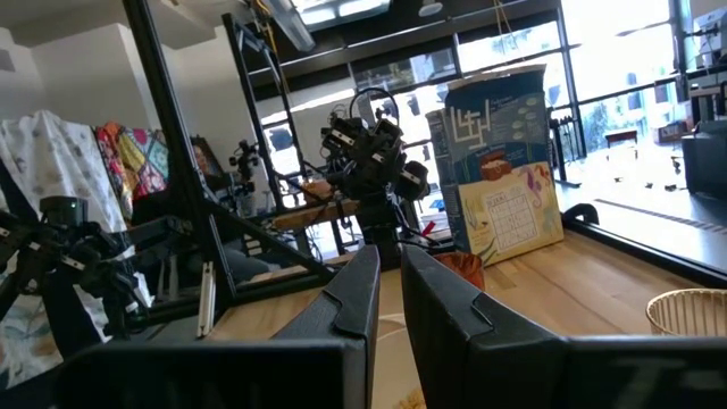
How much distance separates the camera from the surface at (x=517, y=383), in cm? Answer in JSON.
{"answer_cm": 4.5}
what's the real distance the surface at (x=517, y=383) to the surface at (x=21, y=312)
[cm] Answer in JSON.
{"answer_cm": 317.1}
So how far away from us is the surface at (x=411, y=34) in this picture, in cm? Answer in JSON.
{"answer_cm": 389.4}
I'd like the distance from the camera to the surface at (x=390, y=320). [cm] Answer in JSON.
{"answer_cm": 55.8}
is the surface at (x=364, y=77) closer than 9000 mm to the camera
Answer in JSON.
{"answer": true}
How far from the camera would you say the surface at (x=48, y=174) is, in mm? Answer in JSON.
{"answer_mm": 2304}
